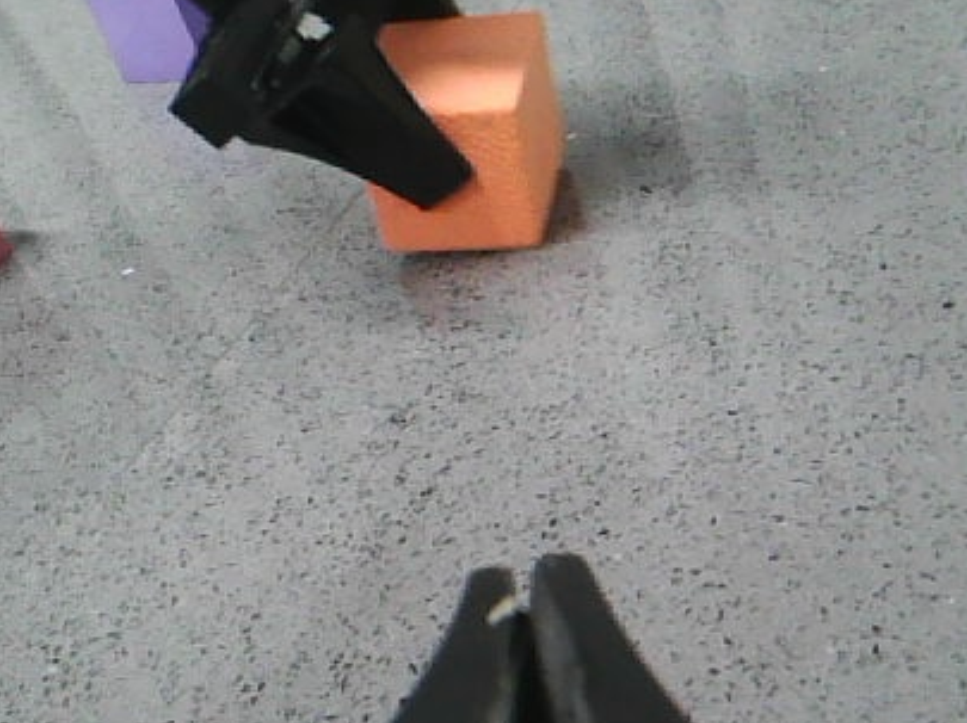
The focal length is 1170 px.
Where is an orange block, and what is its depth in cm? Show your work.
Location: (473, 70)
Opposite edges: (463, 17), (470, 248)
Apparent size = sqrt((470 - 463)^2 + (248 - 17)^2) = 231 px
Real size: about 8.3 cm
Depth = focal length * real size / apparent size = 1170 * 8.3 / 231 = 42.0 cm
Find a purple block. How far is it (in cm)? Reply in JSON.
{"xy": [151, 25], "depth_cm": 59.0}
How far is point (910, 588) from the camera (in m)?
0.273
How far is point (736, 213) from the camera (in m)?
0.403
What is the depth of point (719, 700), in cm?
26.3
